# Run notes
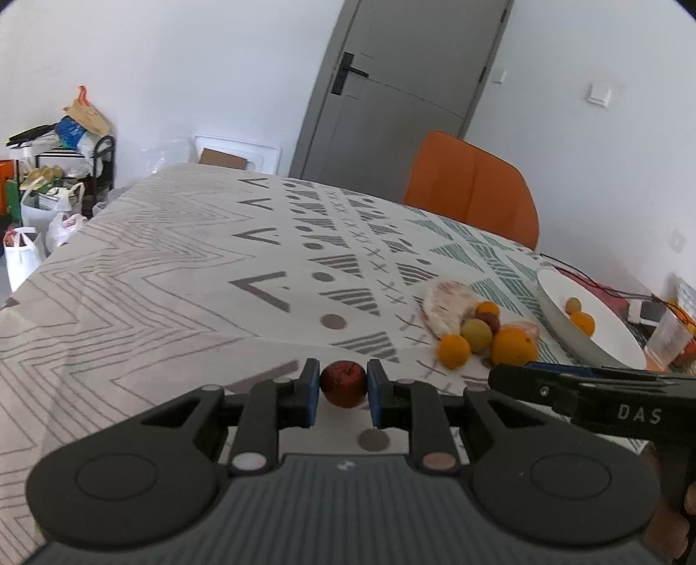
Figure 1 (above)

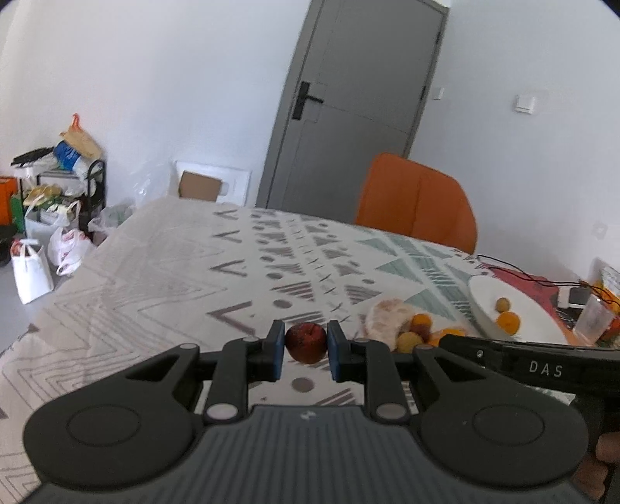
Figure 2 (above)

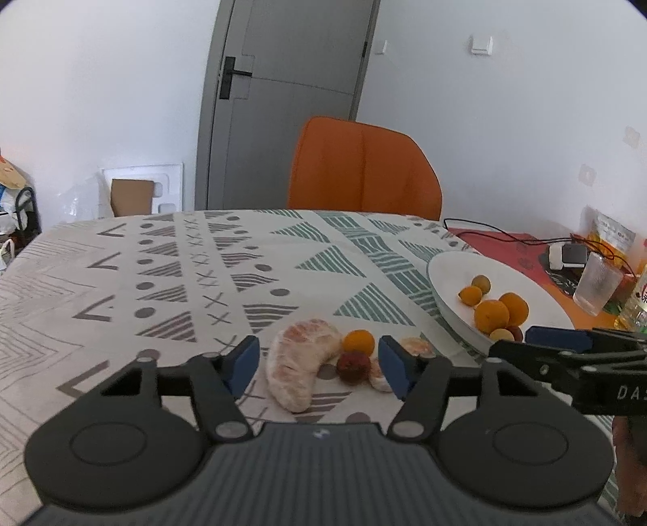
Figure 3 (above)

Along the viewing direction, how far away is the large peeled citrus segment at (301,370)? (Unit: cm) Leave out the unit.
19.6

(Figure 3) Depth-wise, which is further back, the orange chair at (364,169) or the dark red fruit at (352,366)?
orange chair

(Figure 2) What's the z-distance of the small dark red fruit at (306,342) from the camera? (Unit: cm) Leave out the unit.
12.6

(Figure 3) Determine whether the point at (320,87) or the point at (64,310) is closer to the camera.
point at (64,310)

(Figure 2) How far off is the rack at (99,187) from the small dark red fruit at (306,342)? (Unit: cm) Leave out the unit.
184.8

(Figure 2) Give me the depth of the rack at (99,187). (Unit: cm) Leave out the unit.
138.7

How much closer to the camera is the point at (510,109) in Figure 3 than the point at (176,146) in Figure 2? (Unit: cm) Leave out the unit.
69.1

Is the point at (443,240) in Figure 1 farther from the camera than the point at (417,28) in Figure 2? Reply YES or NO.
NO

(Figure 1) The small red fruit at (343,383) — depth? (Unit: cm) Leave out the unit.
12.8

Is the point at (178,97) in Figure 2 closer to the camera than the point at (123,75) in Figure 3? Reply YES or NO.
NO

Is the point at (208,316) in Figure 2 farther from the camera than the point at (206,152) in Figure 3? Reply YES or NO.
NO

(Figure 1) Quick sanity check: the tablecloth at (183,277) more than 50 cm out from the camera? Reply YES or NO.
NO

